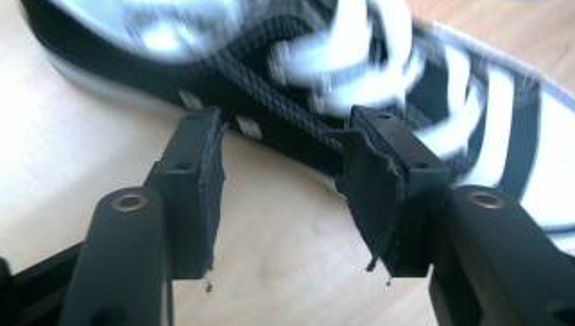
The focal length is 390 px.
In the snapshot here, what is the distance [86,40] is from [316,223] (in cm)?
12.3

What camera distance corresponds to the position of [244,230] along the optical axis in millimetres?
174

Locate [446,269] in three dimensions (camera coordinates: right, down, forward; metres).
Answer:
(0.031, 0.021, 0.078)

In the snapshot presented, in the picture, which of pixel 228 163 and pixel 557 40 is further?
pixel 557 40

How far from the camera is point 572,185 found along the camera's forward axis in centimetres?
20.6

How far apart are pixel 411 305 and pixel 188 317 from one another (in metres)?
0.099

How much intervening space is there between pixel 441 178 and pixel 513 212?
14 mm

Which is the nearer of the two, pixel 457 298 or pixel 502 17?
pixel 457 298

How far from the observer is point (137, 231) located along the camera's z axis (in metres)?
0.066

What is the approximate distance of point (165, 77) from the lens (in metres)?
0.148

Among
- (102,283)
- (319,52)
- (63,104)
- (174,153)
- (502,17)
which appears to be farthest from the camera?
(502,17)

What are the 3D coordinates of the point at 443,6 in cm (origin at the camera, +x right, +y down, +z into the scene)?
(8.4, -8.5, 21.2)

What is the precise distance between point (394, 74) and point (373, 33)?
0.062 feet

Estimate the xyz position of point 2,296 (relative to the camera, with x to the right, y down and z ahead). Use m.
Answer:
(-0.042, 0.020, 0.055)

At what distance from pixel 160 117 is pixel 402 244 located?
12.9 centimetres

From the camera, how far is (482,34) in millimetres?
214

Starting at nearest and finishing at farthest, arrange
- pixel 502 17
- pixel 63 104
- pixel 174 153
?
pixel 174 153, pixel 63 104, pixel 502 17

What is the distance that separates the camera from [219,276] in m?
0.169

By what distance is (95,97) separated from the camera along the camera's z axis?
0.563 ft

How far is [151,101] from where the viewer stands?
0.163 metres

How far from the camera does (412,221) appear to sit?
0.084 meters

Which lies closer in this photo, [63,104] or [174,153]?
[174,153]
